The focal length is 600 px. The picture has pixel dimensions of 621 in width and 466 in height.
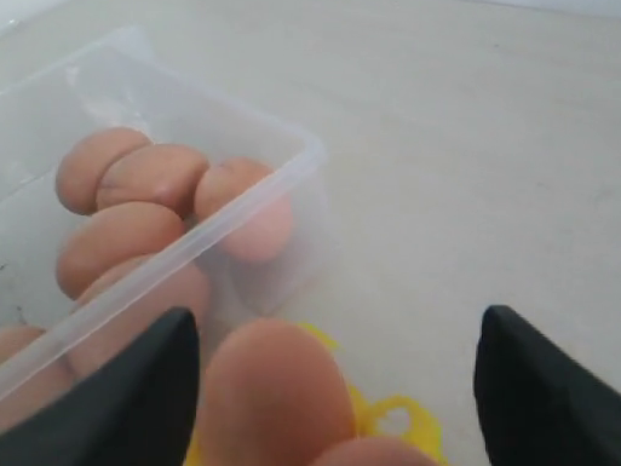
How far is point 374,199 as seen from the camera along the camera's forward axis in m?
0.295

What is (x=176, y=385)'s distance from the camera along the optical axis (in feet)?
0.349

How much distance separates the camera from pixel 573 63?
0.331m

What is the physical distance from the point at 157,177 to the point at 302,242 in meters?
0.083

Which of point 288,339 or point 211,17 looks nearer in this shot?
point 288,339

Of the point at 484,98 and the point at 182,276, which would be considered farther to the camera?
the point at 484,98

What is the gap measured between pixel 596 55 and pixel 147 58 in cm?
25.8

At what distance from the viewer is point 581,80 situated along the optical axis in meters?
0.317

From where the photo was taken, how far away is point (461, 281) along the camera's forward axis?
240mm

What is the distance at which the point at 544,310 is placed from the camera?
219 mm

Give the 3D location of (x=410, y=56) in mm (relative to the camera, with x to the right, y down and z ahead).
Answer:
(68, -120, 397)

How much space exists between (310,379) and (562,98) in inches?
9.35

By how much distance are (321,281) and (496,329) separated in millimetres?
160

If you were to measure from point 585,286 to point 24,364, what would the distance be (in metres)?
0.193

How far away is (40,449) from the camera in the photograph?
73mm

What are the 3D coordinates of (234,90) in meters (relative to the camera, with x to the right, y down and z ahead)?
(-0.056, -0.106, 0.439)

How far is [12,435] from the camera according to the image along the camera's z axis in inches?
3.01

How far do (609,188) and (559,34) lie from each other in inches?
5.93

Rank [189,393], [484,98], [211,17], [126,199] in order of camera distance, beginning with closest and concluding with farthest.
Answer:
[189,393]
[126,199]
[484,98]
[211,17]

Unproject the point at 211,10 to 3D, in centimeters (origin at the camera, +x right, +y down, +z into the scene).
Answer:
(-10.1, -22.6, 59.9)

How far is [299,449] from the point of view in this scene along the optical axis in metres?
0.134

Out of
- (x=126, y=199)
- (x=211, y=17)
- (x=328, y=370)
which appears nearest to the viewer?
(x=328, y=370)

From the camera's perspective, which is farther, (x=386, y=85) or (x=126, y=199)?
(x=386, y=85)
